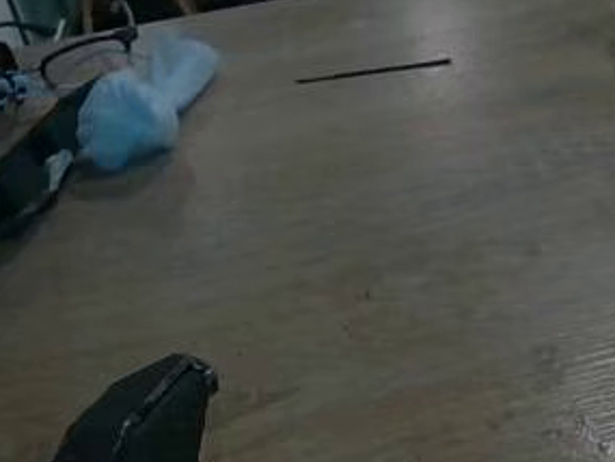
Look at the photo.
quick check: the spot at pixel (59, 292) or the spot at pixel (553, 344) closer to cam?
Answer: the spot at pixel (553, 344)
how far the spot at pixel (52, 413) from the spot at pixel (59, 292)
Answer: 8 centimeters
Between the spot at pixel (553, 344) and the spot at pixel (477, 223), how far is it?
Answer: 8 centimeters
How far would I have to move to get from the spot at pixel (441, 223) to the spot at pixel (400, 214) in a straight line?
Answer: 2 centimeters
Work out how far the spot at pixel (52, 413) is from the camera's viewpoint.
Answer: 31 centimeters
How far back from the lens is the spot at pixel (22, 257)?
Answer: 41 centimeters
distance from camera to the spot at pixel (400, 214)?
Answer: 38 centimeters
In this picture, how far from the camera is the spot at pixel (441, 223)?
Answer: 36 centimeters
